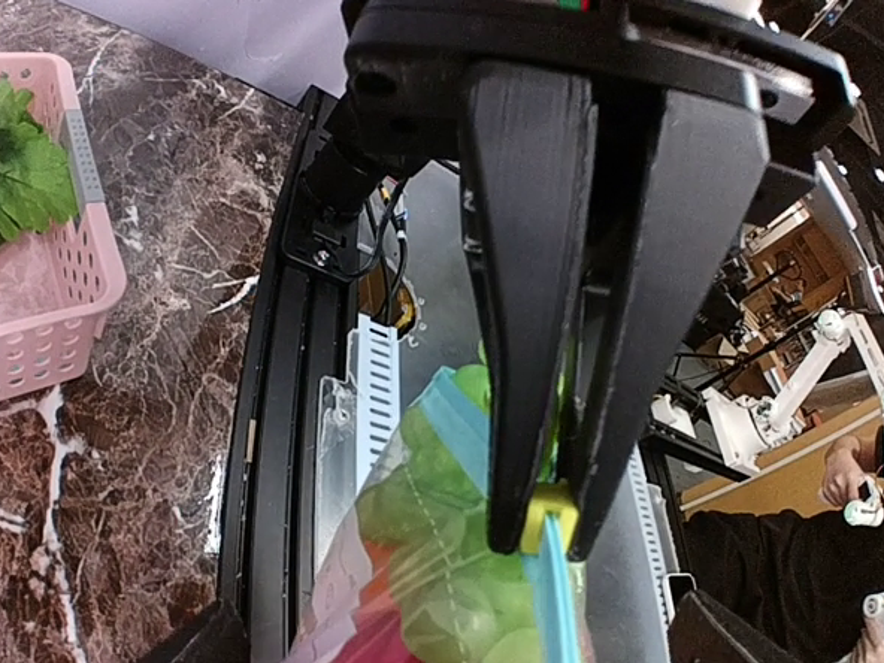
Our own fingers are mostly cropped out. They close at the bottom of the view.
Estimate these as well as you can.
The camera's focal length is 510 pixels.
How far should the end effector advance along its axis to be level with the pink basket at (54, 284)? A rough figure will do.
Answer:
7 in.
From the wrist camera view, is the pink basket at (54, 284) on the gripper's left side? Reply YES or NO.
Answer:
YES.
